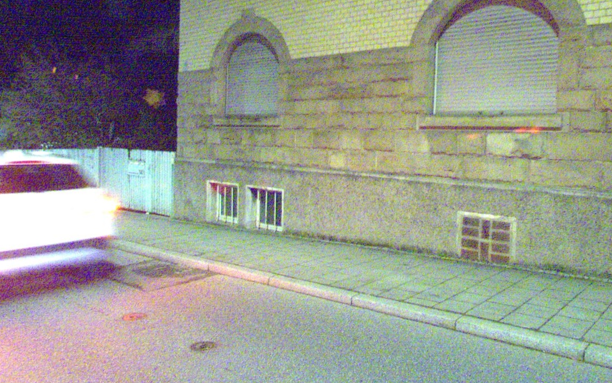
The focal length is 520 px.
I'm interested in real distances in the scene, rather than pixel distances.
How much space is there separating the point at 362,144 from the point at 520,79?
7.91 ft

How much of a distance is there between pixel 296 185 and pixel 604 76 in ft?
15.7

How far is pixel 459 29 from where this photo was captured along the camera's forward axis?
262 inches

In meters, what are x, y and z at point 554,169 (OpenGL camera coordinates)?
(2.81, 0.23, -5.76)

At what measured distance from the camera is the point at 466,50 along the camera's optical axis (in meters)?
6.63

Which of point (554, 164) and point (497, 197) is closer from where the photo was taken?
point (554, 164)

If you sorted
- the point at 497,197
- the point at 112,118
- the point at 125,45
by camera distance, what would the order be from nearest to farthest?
the point at 497,197
the point at 112,118
the point at 125,45

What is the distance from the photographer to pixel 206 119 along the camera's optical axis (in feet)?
33.6

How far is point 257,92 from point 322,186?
2486 millimetres

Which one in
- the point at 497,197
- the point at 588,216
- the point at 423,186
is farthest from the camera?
the point at 423,186

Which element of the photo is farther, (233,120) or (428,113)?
(233,120)

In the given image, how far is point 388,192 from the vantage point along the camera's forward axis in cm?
734

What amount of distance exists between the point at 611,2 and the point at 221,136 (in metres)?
6.87

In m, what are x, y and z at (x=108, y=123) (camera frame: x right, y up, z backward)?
(-6.81, 2.30, -18.05)

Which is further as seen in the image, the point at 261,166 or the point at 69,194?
the point at 261,166

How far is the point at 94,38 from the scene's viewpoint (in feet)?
131

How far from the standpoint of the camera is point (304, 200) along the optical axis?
8.48 m

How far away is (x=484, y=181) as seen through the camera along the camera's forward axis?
6298mm

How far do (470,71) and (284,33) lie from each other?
3.43 m

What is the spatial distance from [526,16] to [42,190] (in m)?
5.60

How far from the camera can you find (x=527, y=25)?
6.08 meters

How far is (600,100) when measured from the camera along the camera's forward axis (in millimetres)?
5426

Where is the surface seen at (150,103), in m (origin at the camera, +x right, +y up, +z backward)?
(-7.01, 3.86, -23.44)
